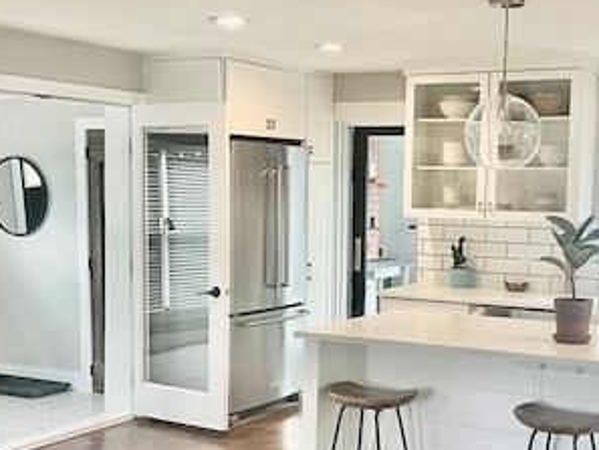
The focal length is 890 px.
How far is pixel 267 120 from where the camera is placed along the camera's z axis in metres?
6.15

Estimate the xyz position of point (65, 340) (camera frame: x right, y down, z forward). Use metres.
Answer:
(-1.84, 0.91, 7.15)

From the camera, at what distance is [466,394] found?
13.1ft

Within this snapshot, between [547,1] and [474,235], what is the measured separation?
2.63 metres

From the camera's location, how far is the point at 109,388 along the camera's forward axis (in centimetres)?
620

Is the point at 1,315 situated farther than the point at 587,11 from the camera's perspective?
Yes

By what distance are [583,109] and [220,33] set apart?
231 cm

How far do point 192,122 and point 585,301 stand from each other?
296cm

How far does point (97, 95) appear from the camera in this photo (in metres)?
5.71

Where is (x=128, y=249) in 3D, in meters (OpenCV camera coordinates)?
(-1.13, 0.16, 5.99)

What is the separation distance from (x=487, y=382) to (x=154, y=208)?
2.80 meters

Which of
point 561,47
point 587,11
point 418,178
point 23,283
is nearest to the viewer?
point 587,11

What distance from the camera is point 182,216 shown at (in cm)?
591

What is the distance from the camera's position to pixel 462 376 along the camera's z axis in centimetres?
401

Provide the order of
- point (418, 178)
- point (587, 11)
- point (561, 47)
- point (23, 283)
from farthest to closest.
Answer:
point (23, 283) > point (418, 178) > point (561, 47) > point (587, 11)

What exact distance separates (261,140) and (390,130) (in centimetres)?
135

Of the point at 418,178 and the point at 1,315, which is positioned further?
the point at 1,315

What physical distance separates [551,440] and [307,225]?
3.25 metres

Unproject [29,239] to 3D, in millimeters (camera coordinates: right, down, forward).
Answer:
(-2143, 119, 7257)

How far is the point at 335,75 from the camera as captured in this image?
6.85 metres

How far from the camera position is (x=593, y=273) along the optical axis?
5749mm

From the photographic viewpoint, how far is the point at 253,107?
6.02 m

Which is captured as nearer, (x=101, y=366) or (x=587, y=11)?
(x=587, y=11)
